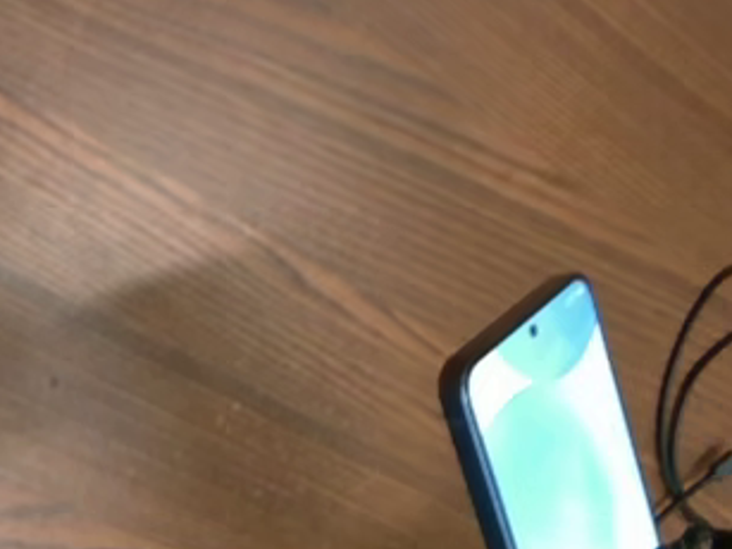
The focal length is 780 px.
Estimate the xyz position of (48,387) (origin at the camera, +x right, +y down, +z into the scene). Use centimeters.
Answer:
(-14.8, 5.2, 34.0)

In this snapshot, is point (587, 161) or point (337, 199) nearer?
point (337, 199)

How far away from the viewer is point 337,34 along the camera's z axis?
408 mm

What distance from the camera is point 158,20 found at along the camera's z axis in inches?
14.19

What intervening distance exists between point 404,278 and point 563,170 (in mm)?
124

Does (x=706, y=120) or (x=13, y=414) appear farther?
(x=706, y=120)

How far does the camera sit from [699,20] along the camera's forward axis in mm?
535

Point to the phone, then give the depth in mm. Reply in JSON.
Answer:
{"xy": [566, 497], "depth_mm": 210}

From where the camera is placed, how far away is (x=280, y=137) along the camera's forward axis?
39.4 cm

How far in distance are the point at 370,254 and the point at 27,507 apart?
0.217 meters

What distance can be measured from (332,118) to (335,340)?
115mm

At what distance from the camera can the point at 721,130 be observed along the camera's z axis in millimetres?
550

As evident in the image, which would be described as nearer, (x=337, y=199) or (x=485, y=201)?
(x=337, y=199)

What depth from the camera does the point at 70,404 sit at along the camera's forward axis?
34.5cm

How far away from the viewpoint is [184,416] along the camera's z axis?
374mm

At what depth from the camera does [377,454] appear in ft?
1.416

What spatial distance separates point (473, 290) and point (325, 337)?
97mm

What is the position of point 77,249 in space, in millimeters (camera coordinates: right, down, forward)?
(-134, -12, 344)
